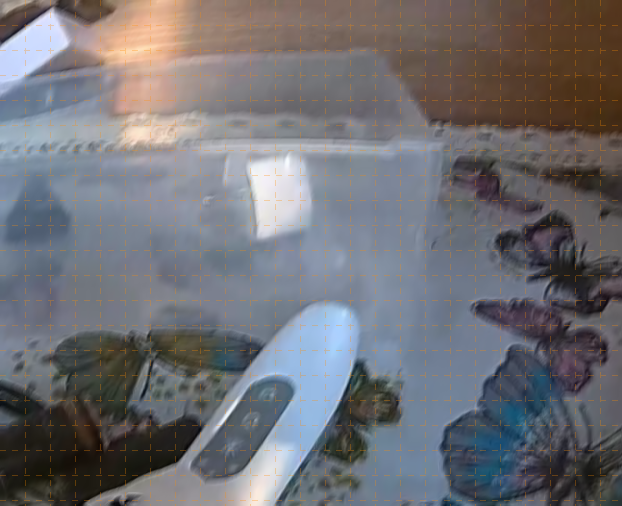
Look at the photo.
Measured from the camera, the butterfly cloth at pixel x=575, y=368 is 0.195 metres away.
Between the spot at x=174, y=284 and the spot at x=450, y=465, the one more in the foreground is the spot at x=450, y=465.
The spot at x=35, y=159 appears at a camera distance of 0.175 metres.
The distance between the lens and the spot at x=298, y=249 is 0.196 metres.
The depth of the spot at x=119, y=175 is 0.180 metres.
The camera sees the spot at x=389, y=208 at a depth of 0.186 metres.
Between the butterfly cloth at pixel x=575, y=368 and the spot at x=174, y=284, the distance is 0.145 metres.
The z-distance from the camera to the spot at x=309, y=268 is 0.200 metres.
